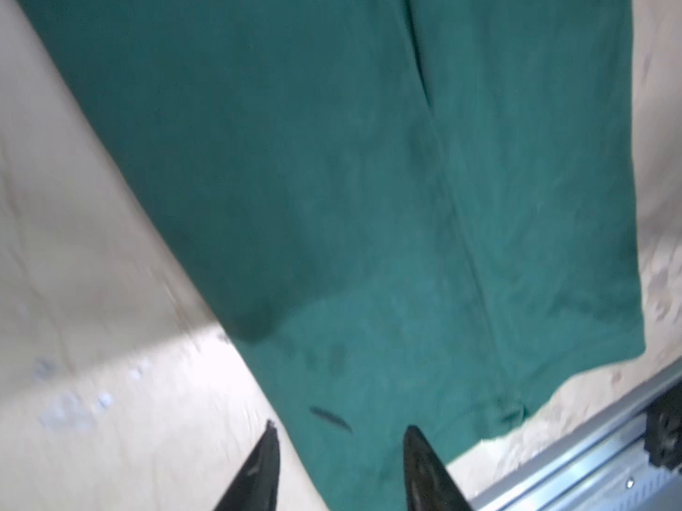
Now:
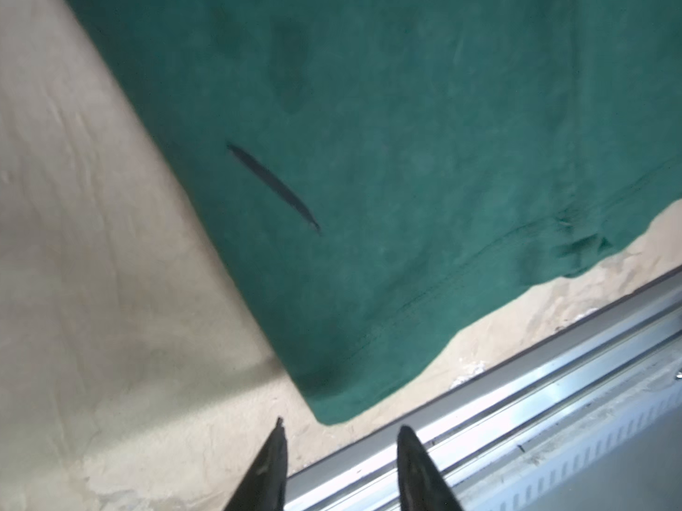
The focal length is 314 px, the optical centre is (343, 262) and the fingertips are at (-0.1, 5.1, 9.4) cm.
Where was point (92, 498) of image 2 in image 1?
out of view
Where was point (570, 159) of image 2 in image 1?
[496, 369]
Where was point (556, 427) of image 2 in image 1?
out of view
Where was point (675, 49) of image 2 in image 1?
[541, 303]
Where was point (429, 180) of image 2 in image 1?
[413, 391]
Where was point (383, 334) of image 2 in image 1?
[393, 485]
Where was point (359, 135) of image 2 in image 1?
[373, 380]
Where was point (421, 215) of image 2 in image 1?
[409, 409]
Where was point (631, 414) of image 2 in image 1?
out of view
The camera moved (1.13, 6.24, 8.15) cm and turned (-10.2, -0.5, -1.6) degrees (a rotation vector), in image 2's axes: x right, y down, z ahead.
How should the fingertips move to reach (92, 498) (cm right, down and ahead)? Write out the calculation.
In image 1: out of view, so can't triangulate
Depth by eye ≈ 10.9 cm
Right of the camera ≈ -8.7 cm
Down from the camera ≈ 7.7 cm
Offset = (right, down, depth) − fingertips = (-8.7, 7.7, 10.9) − (-0.1, 5.1, 9.4) = (-8.6, 2.6, 1.5) cm
Between the fingers? no
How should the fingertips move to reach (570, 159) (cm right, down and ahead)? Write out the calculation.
In image 1: (496, 369)
Lens distortion: small, but non-square pixels can throw off triangulation
Depth by eye ≈ 11.4 cm
Right of the camera ≈ 8.3 cm
Down from the camera ≈ -3.5 cm
Offset = (right, down, depth) − fingertips = (8.3, -3.5, 11.4) − (-0.1, 5.1, 9.4) = (8.4, -8.6, 2.0) cm
Between the fingers? no
